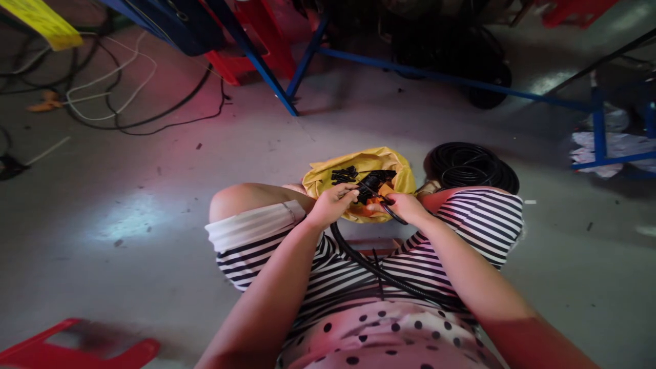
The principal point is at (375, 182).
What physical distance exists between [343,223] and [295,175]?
1.343 feet

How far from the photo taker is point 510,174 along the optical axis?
0.84 meters

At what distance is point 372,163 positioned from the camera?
72.8cm

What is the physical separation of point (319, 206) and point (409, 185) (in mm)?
465

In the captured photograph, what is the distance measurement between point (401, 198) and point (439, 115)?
86.6cm

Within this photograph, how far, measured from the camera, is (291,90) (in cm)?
75.3

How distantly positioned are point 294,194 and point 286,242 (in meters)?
0.18

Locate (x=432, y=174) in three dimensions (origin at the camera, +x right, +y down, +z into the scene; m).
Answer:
(0.297, -0.053, 0.841)

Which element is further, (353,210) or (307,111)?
(307,111)

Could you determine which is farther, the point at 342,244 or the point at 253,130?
the point at 253,130

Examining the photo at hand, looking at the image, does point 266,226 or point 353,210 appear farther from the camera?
point 353,210

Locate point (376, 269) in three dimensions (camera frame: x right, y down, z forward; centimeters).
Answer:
(0.4, 22.1, 31.2)

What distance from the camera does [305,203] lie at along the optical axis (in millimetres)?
425

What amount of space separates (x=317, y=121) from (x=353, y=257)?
88.9 cm

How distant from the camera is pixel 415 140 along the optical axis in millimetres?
901

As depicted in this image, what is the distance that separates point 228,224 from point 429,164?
0.82 metres

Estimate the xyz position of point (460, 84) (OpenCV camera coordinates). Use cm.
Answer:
(48.9, -73.8, 92.9)

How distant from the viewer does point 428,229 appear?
316 mm

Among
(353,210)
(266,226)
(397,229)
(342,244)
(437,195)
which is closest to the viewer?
(266,226)

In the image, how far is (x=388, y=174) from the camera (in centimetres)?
80.7

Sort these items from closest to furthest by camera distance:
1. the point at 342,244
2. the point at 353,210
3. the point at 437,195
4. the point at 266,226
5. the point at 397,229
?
1. the point at 266,226
2. the point at 342,244
3. the point at 437,195
4. the point at 353,210
5. the point at 397,229

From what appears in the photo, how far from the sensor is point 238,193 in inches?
11.88

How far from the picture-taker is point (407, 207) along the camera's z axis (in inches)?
13.50
